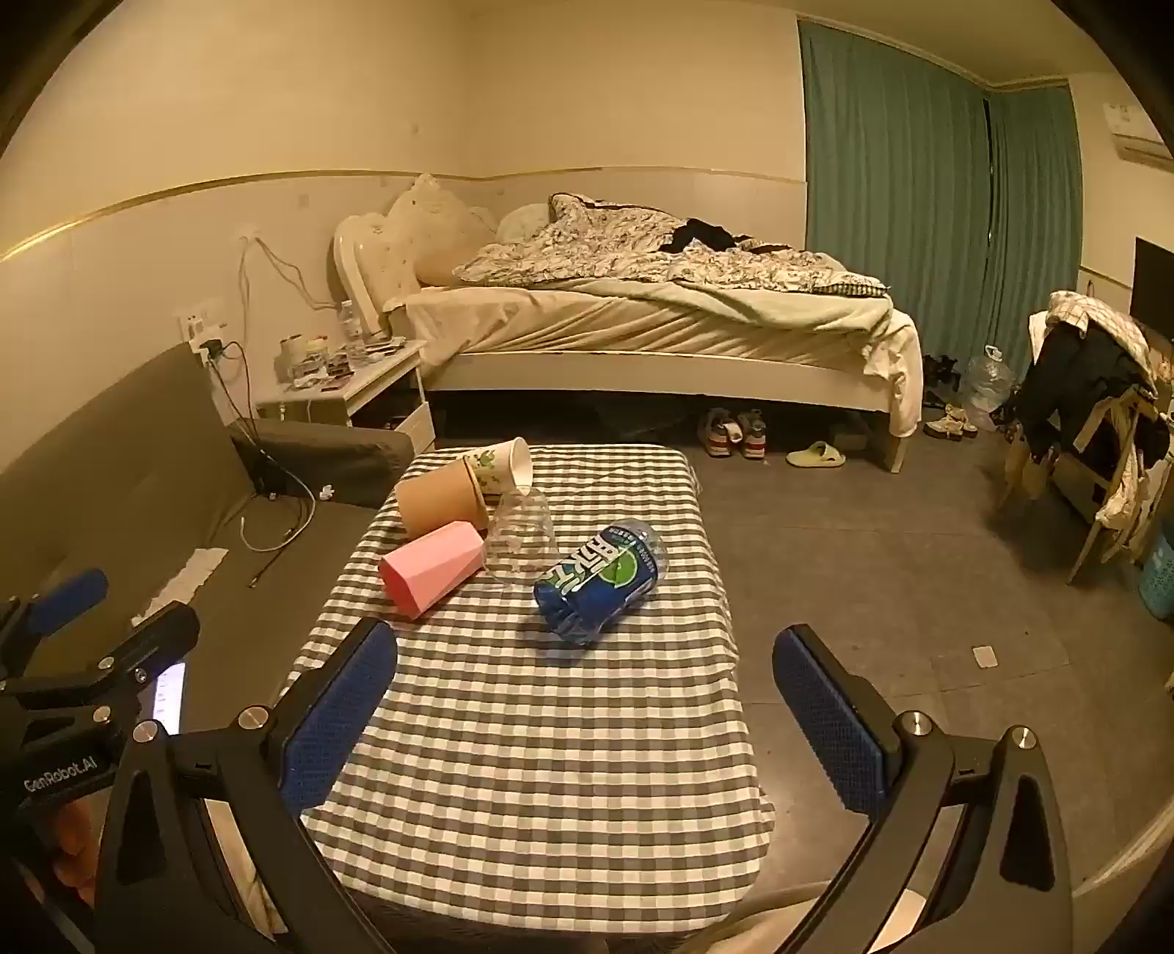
[request] Is the blue bottle more than 4cm wide from edge to edge?
[reply] yes
[request] Please state how far the brown paper cup at 446,494 has to travel left/right, up/down and forward/back, in directions relative to the camera, to get to the blue bottle at 617,568. Round it.
[reply] right: 17cm, down: 6cm and back: 8cm
